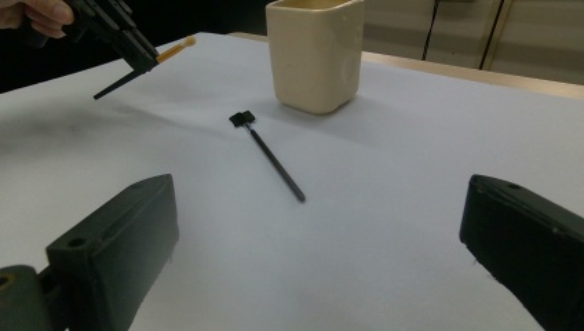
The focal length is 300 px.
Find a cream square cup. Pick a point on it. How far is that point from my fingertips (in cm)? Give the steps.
Where the fingertips would meet: at (315, 182), depth ≈ 11.2 cm
Cream square cup: at (314, 26), depth ≈ 27.4 cm
Forward = object depth - fingertip depth = 27.4 - 11.2 = 16.2 cm
Right of the fingertips ≈ 1.3 cm
Down from the fingertips ≈ -13.3 cm
Distance = √(forward² + right² + down²) = √(16.2² + 1.3² + (-13.3)²) = 21.0 cm
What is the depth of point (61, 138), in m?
0.340
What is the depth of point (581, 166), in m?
0.243
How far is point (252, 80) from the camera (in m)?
0.434
